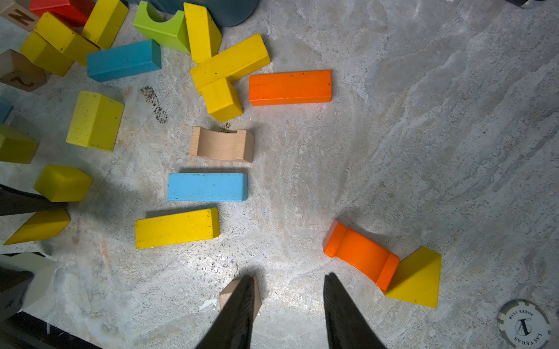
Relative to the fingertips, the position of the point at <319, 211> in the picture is higher.
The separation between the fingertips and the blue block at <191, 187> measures 0.159 m.
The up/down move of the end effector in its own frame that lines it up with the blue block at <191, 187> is 0.020 m down.
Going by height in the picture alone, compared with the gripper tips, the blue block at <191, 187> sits higher.
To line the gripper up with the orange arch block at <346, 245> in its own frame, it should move 0.061 m right and 0.056 m down.
